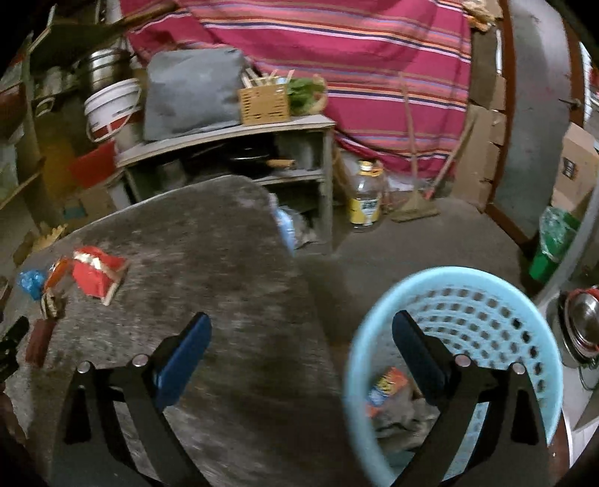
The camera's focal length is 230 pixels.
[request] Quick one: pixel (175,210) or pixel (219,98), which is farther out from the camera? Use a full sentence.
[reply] In this photo, of pixel (219,98) and pixel (175,210), the more distant one is pixel (219,98).
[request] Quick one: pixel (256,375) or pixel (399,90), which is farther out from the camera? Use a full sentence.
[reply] In this photo, of pixel (399,90) and pixel (256,375), the more distant one is pixel (399,90).
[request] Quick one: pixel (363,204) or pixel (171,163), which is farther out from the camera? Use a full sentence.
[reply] In this photo, of pixel (171,163) and pixel (363,204), the more distant one is pixel (363,204).
